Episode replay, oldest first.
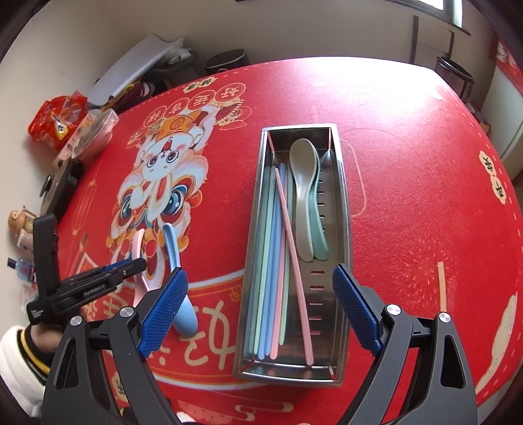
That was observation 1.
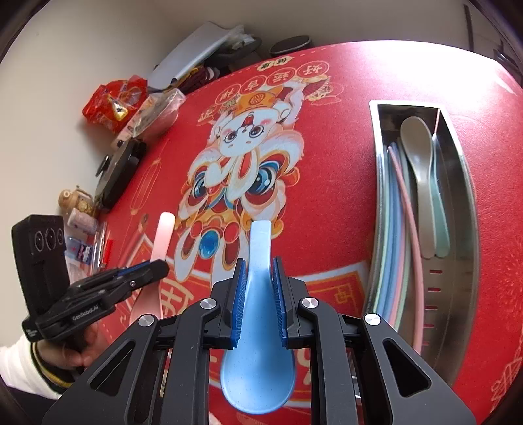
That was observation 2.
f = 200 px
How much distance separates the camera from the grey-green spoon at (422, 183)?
13.7 centimeters
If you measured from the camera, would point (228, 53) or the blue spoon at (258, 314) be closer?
the blue spoon at (258, 314)
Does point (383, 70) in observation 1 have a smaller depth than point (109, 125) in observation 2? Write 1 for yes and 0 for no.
1
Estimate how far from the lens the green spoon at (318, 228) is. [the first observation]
19.8 centimeters
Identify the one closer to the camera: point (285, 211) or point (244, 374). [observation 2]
point (244, 374)
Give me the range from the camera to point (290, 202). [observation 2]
22.3 centimeters
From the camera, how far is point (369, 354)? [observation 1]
14.7 centimeters
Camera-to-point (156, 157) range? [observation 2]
47.1 centimeters
